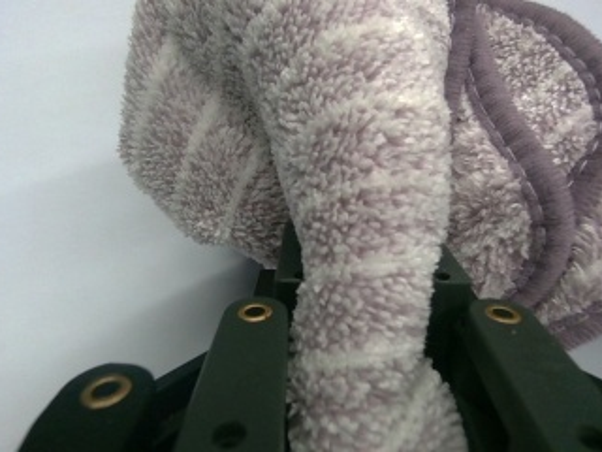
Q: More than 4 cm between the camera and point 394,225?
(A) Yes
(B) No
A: (A)
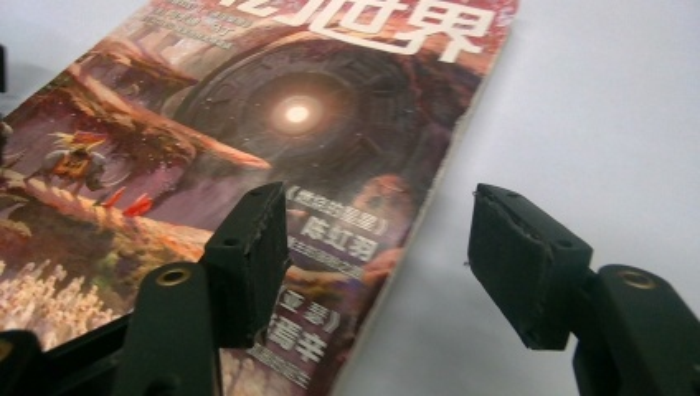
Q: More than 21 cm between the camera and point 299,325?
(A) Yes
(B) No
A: (B)
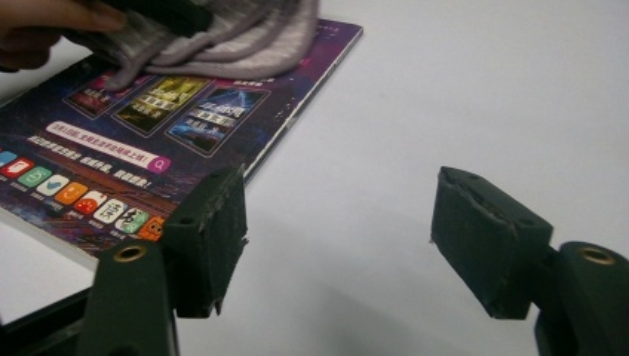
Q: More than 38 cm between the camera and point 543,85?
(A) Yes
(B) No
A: (B)
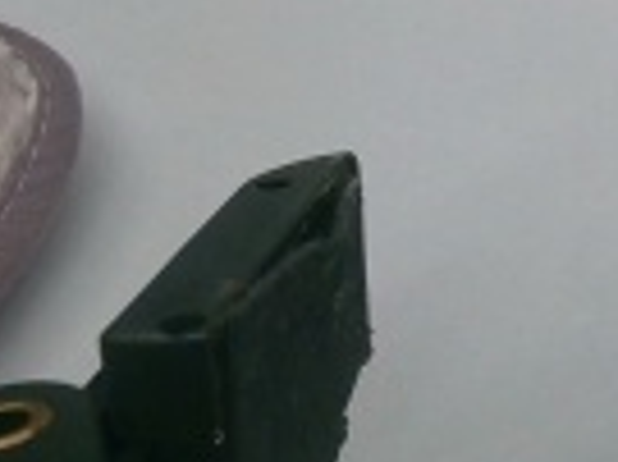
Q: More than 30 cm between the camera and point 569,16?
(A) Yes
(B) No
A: (B)
